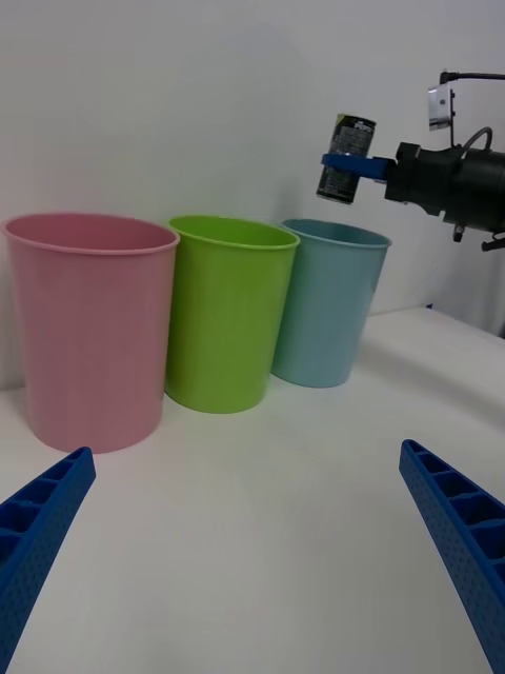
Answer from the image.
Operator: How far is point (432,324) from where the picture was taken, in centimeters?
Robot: About 92.9 cm from the camera.
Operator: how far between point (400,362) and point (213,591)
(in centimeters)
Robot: It's about 52.8 cm.
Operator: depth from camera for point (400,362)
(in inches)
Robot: The depth is 28.5 in.
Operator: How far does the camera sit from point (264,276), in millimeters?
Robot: Estimated at 452 mm.
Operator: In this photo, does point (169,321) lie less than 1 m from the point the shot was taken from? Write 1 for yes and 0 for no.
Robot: 1
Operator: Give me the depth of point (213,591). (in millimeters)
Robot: I'd estimate 309 mm.
